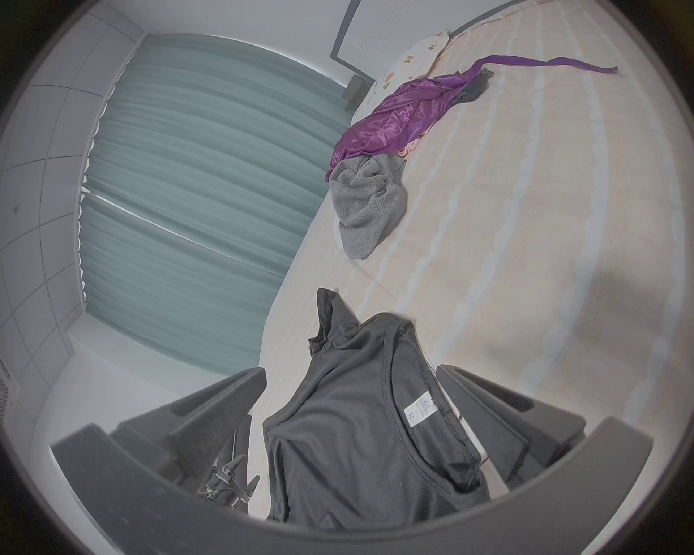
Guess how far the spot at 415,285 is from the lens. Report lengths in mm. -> 216 mm
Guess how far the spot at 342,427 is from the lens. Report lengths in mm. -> 211 mm
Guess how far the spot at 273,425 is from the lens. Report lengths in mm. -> 420 mm
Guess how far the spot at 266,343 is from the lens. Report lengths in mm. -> 1038 mm
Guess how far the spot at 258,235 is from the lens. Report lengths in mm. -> 1446 mm
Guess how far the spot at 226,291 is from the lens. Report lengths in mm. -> 1575 mm
